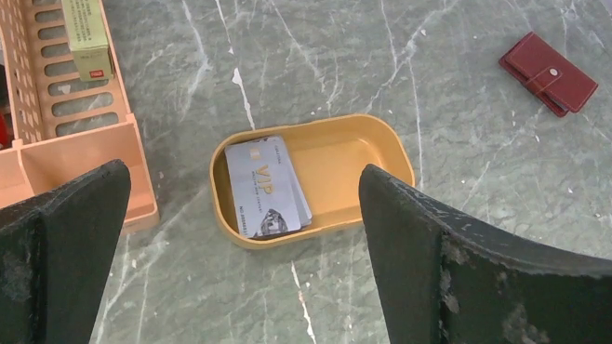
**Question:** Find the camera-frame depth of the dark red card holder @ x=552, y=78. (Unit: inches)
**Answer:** That's 19.6 in.

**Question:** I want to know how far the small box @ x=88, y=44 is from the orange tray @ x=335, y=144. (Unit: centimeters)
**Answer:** Straight line: 26.1 cm.

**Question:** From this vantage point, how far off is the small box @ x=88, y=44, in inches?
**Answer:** 14.4 in from the camera.

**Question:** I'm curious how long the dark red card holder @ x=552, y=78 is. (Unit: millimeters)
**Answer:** 107 mm end to end.

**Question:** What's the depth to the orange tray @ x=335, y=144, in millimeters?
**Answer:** 425 mm or so.

